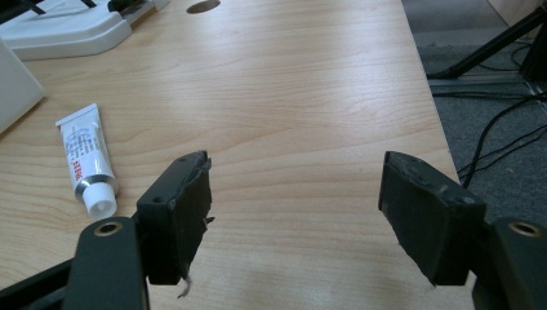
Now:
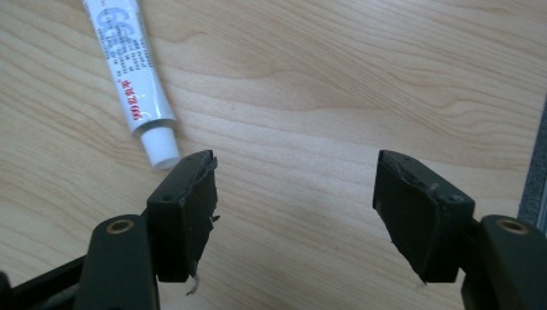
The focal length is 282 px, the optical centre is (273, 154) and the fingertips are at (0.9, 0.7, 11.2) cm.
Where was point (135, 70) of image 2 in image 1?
[85, 154]
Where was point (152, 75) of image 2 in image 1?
[98, 152]
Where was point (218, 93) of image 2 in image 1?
[156, 160]
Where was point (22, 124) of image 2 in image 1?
out of view
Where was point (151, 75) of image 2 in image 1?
[97, 153]
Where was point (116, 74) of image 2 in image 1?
[71, 160]
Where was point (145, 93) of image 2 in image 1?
[89, 163]
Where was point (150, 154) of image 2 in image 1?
[87, 203]
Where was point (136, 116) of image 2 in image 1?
[78, 178]
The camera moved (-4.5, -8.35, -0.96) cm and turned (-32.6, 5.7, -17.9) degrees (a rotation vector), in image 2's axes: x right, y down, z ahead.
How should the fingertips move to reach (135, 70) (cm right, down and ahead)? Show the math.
In image 1: (85, 154)
Lens distortion: small
With the camera's turn undone = (85, 154) rotated by (32.6, -5.7, 17.9) degrees = (23, -128)
Shift in y = -128 - 70 = -198 px
Pixels from centre = -128 - 154 = -282 px
Depth = (focal length * move down - pixels from centre * move ahead) / shift = (282 * (-8.35) - (-282) * (-0.96)) / (-198) = (-2354.7 - 270.72) / (-198) = -2625.42 / (-198) = 13.3 cm
Right of the camera = (x - centre x) * depth / focal length = (135 - 273) * 13.3 / 282 = -6.5 cm
Down from the camera = (y - centre y) * depth / focal length = (70 - 154) * 13.3 / 282 = -4.0 cm
From the fingertips = (right, down, depth) - fingertips = (-6.5, -4.0, 13.3) - (0.9, 0.7, 11.2) = (-7.4, -4.7, 2.1) cm
Would closing now pinch that exact spot? no
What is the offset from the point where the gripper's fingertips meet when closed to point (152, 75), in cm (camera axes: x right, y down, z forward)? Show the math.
In image 1: (98, 152)
Lens distortion: small
With the camera's turn undone = (98, 152) rotated by (32.6, -5.7, 17.9) degrees = (42, -123)
Shift in y = -123 - 75 = -198 px
Pixels from centre = -123 - 154 = -277 px
Depth = (focal length * move down - pixels from centre * move ahead) / shift = (282 * (-8.35) - (-277) * (-0.96)) / (-198) = (-2354.7 - 265.92) / (-198) = -2620.62 / (-198) = 13.2 cm
Right of the camera = (x - centre x) * depth / focal length = (152 - 273) * 13.2 / 282 = -5.7 cm
Down from the camera = (y - centre y) * depth / focal length = (75 - 154) * 13.2 / 282 = -3.7 cm
From the fingertips = (right, down, depth) - fingertips = (-5.7, -3.7, 13.2) - (0.9, 0.7, 11.2) = (-6.6, -4.4, 2.0) cm
Would closing now pinch that exact spot? no
